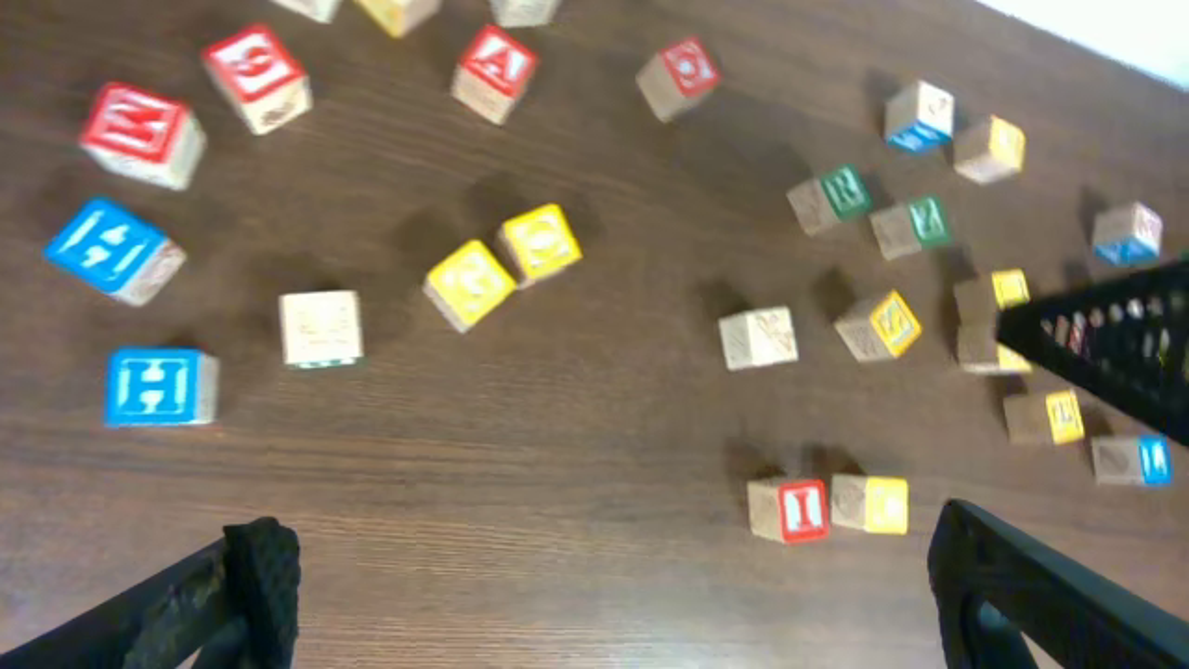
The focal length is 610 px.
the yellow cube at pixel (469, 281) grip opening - 0.036 m.
